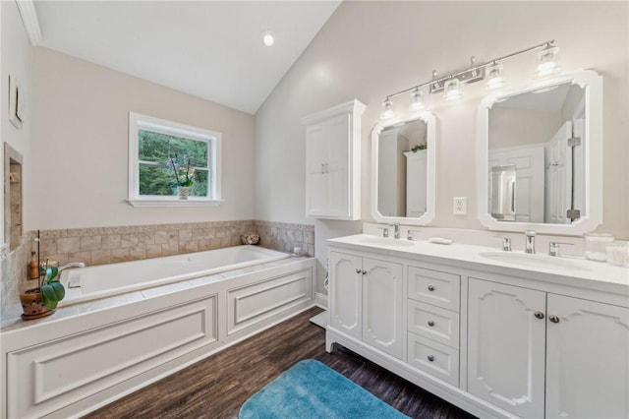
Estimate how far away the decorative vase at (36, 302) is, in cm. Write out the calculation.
Endpoints: (21, 307), (55, 307)
True span ≈ 18.4 cm
Apparent span = 55 − 21 = 34 px
Focal length ≈ 240 px
Distance from the camera = focal length × true span ÷ apparent span = 240 × 18.4 ÷ 34 = 129.9 cm
